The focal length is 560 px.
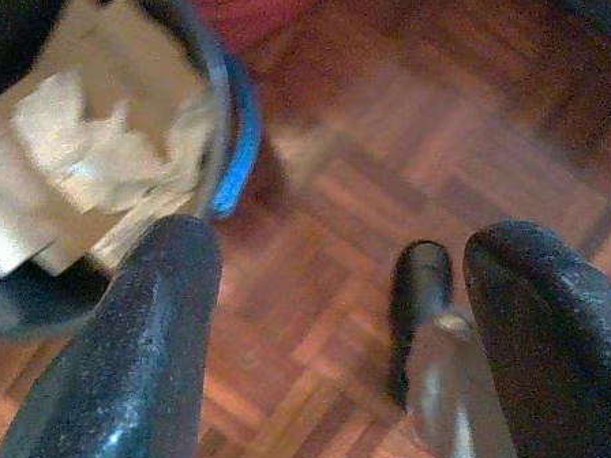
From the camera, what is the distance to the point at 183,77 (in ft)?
1.474

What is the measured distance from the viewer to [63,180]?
0.514m

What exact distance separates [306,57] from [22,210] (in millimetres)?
355

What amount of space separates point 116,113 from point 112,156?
0.127 ft

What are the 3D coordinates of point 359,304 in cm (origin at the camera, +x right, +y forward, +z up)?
(6.2, 65.7, -8.9)

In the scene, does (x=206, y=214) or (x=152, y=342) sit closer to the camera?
(x=152, y=342)

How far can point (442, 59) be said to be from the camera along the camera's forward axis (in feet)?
2.156

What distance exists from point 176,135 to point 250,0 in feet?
0.573

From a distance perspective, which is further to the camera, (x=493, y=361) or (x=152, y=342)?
(x=493, y=361)

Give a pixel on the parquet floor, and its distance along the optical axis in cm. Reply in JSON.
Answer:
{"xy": [328, 160], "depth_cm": 65.5}

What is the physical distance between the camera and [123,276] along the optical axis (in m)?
0.076

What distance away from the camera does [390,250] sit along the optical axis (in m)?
0.658

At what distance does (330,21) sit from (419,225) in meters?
0.267

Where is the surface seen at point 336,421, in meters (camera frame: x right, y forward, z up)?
(0.035, 0.661, -0.229)

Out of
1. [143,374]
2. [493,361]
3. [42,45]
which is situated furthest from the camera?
[42,45]

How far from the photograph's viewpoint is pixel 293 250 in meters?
0.655

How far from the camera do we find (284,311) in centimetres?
65.6

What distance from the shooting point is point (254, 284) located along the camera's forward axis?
654 millimetres
